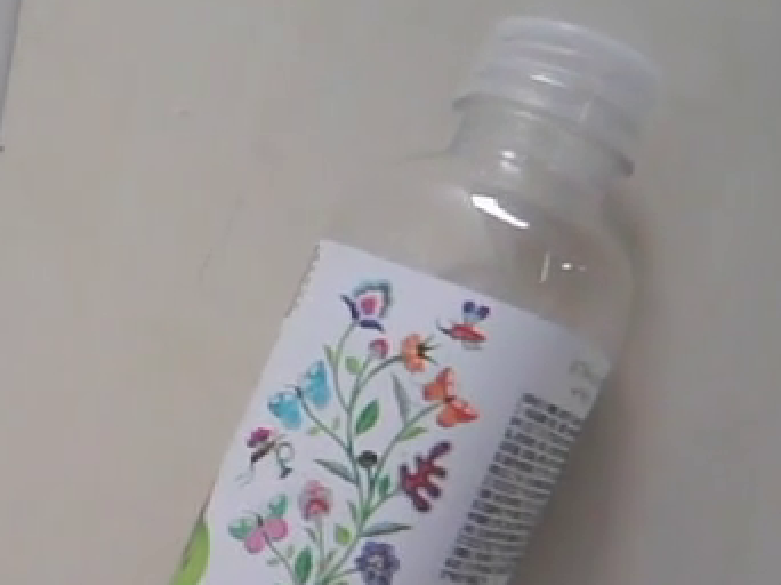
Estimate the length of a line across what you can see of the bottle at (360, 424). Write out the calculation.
Real span ~ 6.5 cm
Endpoints: (262, 378), (541, 509)
Span in the image = sqrt((541 - 262)**2 + (509 - 378)**2) = 308 px
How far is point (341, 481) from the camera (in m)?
0.219
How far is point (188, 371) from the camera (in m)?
0.315
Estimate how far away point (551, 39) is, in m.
0.220
